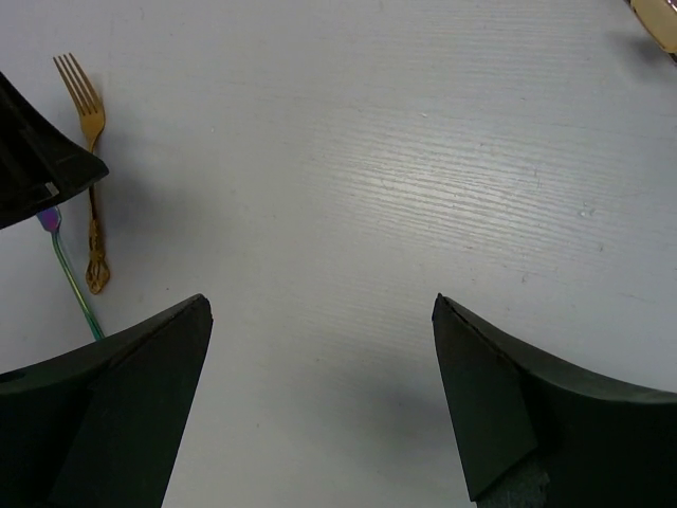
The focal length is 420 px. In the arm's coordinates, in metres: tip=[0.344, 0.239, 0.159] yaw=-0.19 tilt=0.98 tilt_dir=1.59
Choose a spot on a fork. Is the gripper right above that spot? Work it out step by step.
Fork: pixel (86, 97)
Going straight down, the gripper lands at: (393, 297)
Gap right in the picture ~ -0.273 m
Gap up in the picture ~ 0.174 m
Picture right, in the arm's axes = (cos(yaw), sin(yaw)) = (cos(-0.19), sin(-0.19)) = (0.982, -0.189)
Picture up, in the arm's axes = (-sin(yaw), cos(yaw)) = (0.189, 0.982)
Move = gap right * picture right + gap up * picture up = -0.273 * (0.982, -0.189) + 0.174 * (0.189, 0.982) = (-0.235, 0.222) m
New position = tip + move = (0.344, 0.239) + (-0.235, 0.222) = (0.109, 0.461) m
Length of the move = sqrt((-0.235)**2 + 0.222**2) = 0.323 m
Lined up (within 0.02 m)? 0.323 >= 0.02, so no
